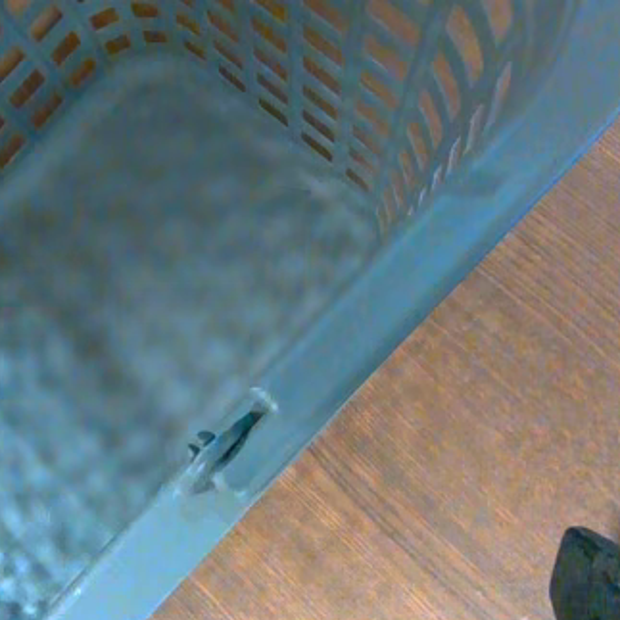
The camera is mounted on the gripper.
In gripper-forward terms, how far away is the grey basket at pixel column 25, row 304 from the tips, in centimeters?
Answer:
30.8 centimeters more.
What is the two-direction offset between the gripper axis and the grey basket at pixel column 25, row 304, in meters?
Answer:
You'd move 0.149 meters left and 0.082 meters down.
